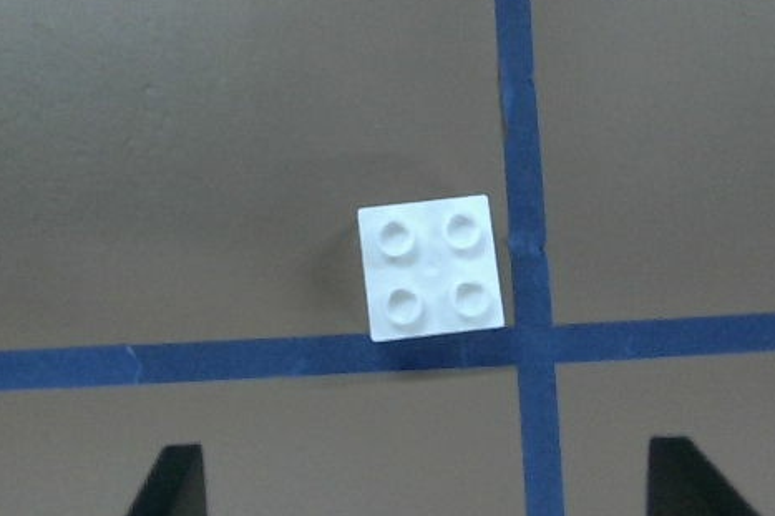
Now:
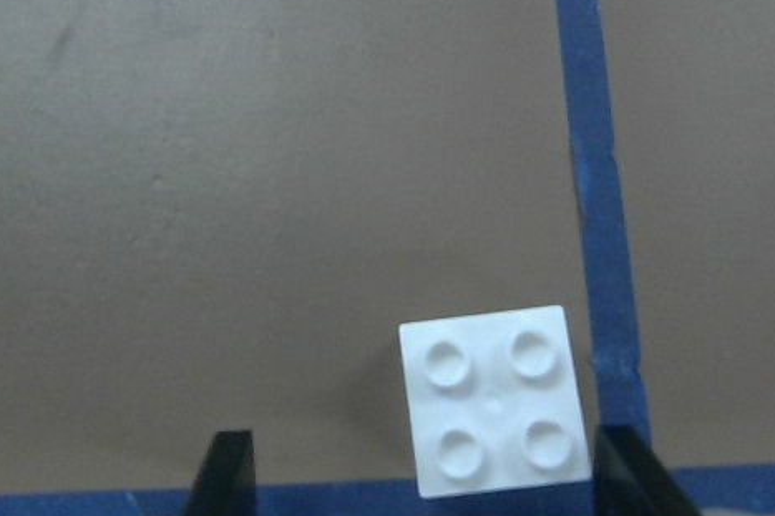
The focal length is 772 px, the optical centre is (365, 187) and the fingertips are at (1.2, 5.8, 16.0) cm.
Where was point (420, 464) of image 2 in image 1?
[373, 315]
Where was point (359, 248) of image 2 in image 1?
[323, 148]
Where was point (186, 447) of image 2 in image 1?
[177, 310]
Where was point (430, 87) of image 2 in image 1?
[384, 15]
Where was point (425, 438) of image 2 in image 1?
[377, 296]
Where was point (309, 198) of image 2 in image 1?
[280, 106]
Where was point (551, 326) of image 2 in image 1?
[478, 210]
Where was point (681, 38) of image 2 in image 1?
out of view
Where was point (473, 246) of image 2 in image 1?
[417, 148]
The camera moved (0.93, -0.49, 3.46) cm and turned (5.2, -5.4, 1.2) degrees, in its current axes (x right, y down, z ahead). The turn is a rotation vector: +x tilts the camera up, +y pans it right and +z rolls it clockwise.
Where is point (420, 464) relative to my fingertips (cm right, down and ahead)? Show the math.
Match in image 1: (373, 315)
Lens distortion: small
Without the rotation = (373, 315) rotated by (-5.2, 5.4, -1.2) degrees = (450, 388)
Shift in y = 388 - 464 = -76 px
Pixels from centre = 388 - 187 = 201 px
Depth = (focal length * move down - pixels from centre * move ahead) / shift = (772 * (-0.49) - 201 * 3.46) / (-76) = (-378.28 - 695.46) / (-76) = -1073.74 / (-76) = 14.1 cm
Right of the camera = (x - centre x) * depth / focal length = (420 - 365) * 14.1 / 772 = 1.0 cm
Down from the camera = (y - centre y) * depth / focal length = (464 - 187) * 14.1 / 772 = 5.1 cm
From the fingertips = (right, down, depth) - fingertips = (1.0, 5.1, 14.1) - (1.2, 5.8, 16.0) = (-0.2, -0.7, -1.9) cm
If I closed now, would that point be between the fingertips? yes
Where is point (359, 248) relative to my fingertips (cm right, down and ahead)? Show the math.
Match in image 1: (323, 148)
Lens distortion: small
Without the rotation = (323, 148) rotated by (-5.2, 5.4, -1.2) degrees = (396, 218)
Shift in x = 396 - 359 = 37 px
Pixels from centre = 396 - 365 = 31 px
Depth = (focal length * move right - pixels from centre * move ahead) / shift = (772 * 0.93 - 31 * 3.46) / 37 = (717.96 - 107.26) / 37 = 610.7 / 37 = 16.5 cm
Right of the camera = (x - centre x) * depth / focal length = (359 - 365) * 16.5 / 772 = -0.1 cm
Down from the camera = (y - centre y) * depth / focal length = (248 - 187) * 16.5 / 772 = 1.3 cm
From the fingertips = (right, down, depth) - fingertips = (-0.1, 1.3, 16.5) - (1.2, 5.8, 16.0) = (-1.3, -4.5, 0.5) cm
If I closed now, would that point be between the fingertips? no
